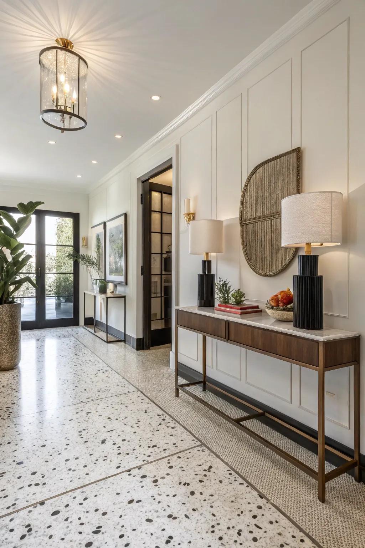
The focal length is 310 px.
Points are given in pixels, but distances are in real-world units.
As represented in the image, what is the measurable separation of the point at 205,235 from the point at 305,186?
0.89 metres

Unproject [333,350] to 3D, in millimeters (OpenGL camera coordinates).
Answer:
(788, -402, -1640)

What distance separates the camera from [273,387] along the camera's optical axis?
235 centimetres

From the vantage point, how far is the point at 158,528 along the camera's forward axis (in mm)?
1447

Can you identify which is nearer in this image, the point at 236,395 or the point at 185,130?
the point at 236,395

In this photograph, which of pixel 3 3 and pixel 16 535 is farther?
pixel 3 3

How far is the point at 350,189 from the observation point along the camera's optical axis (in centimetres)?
183

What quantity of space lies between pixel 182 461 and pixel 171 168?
10.6 feet

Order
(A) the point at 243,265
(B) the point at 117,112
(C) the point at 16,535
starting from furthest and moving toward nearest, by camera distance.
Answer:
(B) the point at 117,112 → (A) the point at 243,265 → (C) the point at 16,535

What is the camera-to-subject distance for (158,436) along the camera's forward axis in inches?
88.1

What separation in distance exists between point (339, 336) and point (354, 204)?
766 millimetres

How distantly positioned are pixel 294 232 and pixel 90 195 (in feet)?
18.9

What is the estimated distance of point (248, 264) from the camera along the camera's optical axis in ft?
8.50

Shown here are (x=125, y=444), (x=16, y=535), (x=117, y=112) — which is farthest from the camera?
(x=117, y=112)

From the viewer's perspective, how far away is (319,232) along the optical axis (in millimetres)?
1664

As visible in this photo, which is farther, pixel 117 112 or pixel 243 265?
pixel 117 112

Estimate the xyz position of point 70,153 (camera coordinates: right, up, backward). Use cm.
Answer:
(-163, 175, -455)

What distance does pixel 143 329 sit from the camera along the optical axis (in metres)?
4.70

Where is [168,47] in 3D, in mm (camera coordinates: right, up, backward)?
(-107, 1718, -2377)

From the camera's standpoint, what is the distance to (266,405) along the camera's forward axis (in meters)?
2.42

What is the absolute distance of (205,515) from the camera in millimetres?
1526

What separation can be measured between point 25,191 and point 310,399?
20.4 feet

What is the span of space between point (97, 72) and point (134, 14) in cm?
73
